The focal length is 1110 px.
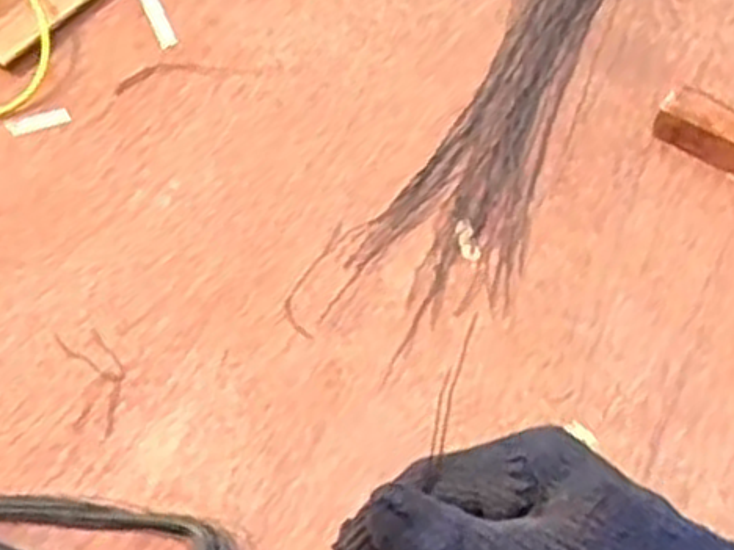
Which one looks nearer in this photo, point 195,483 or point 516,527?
point 516,527

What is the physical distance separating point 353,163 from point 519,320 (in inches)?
9.30

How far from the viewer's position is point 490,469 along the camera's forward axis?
38.2 cm

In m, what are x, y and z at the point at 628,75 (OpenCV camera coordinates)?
(0.293, -0.222, 1.246)

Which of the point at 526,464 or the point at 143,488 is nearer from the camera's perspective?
the point at 526,464

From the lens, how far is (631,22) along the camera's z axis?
1.289 metres

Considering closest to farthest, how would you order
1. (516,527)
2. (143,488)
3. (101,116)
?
(516,527) < (143,488) < (101,116)

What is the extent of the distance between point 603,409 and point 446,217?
0.249m

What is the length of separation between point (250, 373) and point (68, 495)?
0.603 ft

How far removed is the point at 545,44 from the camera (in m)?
1.242

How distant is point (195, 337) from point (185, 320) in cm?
2.0

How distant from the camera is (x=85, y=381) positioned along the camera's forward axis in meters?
0.958

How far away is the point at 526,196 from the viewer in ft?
3.662

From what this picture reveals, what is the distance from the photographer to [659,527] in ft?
1.167

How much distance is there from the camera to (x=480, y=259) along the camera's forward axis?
1.067 m

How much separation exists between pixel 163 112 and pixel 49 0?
190mm

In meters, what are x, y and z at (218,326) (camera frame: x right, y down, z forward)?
(-0.133, 0.047, 1.002)

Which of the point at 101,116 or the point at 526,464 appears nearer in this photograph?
the point at 526,464

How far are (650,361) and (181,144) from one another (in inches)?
20.03

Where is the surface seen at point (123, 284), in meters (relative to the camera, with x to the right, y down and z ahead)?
(-0.222, 0.009, 1.022)

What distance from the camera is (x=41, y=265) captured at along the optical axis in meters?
1.034

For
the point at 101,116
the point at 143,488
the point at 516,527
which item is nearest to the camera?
the point at 516,527

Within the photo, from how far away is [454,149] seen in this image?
45.03 inches
